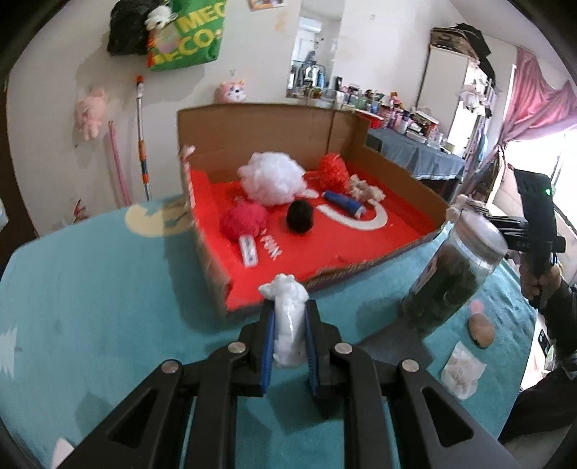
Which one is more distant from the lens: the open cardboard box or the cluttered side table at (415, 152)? cluttered side table
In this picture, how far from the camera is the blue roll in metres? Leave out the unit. 0.338
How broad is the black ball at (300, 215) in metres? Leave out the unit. 0.035
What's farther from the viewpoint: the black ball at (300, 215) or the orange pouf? orange pouf
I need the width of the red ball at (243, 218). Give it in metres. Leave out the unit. 0.043
